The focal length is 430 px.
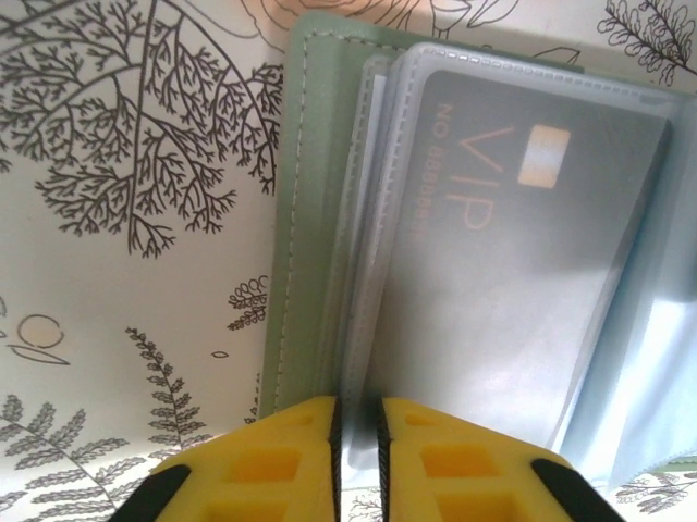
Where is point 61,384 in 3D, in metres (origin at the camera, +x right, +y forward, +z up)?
(-0.058, 0.084, -0.025)

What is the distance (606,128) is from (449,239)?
0.039m

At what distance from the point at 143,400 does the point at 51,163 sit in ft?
0.165

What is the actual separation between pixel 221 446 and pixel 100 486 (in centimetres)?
4.7

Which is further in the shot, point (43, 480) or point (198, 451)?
point (43, 480)

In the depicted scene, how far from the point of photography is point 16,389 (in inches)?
3.26

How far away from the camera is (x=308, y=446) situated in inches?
2.70

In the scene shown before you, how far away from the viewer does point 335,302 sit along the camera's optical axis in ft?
0.292

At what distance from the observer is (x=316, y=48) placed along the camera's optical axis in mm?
75

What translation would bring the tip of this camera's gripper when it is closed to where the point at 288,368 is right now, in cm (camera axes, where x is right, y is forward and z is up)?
(-1.6, 0.0, 1.1)

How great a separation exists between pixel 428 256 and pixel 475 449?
0.119ft

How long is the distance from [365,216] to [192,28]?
44 mm

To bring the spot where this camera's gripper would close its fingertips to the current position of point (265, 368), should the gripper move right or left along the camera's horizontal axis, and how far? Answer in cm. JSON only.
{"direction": "left", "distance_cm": 2.1}

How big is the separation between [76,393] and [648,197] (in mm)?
129

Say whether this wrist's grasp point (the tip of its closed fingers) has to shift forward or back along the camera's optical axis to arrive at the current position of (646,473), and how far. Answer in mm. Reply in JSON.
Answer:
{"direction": "forward", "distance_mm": 43}

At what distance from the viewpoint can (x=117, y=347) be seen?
0.085 metres

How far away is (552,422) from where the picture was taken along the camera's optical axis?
4.29 inches

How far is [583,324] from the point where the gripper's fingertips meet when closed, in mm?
57

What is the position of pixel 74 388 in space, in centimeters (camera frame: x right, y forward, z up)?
(-5.6, 8.5, -2.6)

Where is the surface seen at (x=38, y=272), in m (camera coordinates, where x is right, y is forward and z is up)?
(-0.058, 0.077, -0.002)

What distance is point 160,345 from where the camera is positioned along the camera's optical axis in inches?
3.41

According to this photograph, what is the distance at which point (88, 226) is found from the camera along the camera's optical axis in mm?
77

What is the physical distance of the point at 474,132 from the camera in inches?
3.15
